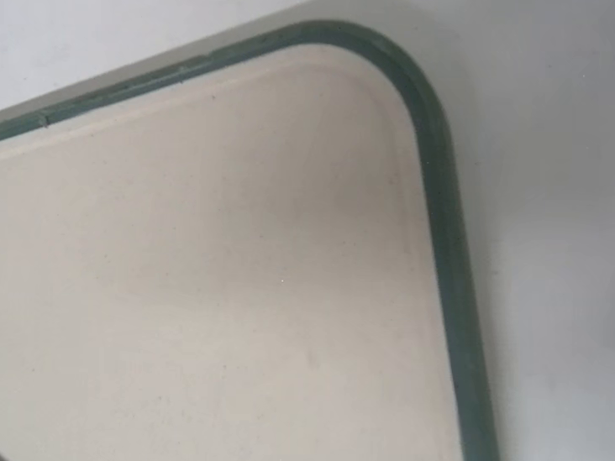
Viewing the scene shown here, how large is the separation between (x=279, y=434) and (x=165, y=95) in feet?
0.336

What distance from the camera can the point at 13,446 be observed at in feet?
0.634

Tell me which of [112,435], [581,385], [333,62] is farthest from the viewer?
[112,435]

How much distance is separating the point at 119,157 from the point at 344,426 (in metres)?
0.106

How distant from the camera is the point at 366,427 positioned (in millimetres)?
152

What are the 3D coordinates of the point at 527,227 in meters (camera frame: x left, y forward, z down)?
(-0.051, 0.141, -0.001)

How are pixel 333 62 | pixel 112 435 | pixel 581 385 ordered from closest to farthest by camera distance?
pixel 581 385 < pixel 333 62 < pixel 112 435

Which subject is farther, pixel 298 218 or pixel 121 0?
pixel 121 0

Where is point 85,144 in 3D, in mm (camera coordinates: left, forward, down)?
(77, 187, -28)

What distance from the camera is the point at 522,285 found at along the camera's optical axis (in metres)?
0.141

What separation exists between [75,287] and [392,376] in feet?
0.359

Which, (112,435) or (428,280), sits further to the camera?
(112,435)

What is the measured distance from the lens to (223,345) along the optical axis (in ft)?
0.546

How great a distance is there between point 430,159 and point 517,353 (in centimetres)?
4.9

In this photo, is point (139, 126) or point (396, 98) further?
point (139, 126)

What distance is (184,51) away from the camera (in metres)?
0.175

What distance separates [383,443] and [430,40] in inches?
3.86

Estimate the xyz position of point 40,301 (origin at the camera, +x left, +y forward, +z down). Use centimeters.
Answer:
(9.5, 19.2, 2.3)

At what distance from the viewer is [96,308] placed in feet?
0.601

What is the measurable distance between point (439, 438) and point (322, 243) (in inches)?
2.16

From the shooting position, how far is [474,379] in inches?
5.67

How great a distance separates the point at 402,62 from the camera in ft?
0.498

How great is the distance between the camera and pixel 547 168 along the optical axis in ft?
0.460
